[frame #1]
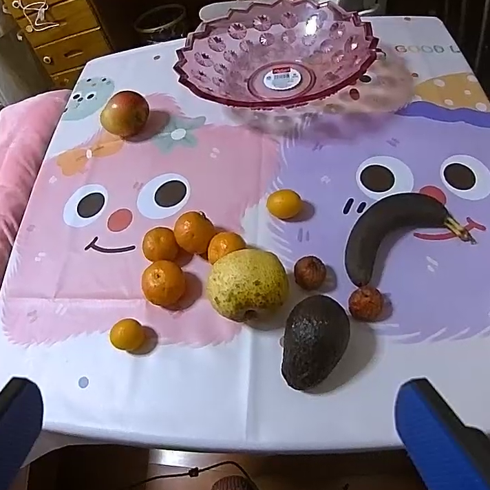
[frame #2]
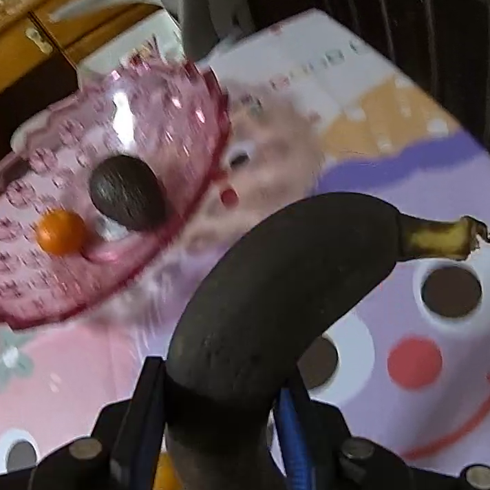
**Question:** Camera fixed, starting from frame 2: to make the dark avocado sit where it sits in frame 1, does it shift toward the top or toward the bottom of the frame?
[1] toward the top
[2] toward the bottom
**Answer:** 2

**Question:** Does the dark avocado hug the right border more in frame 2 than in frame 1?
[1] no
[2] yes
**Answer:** 1

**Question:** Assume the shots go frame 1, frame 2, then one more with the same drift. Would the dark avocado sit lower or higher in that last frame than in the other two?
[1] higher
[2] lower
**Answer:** 1

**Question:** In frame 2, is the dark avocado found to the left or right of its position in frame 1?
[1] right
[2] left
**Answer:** 2

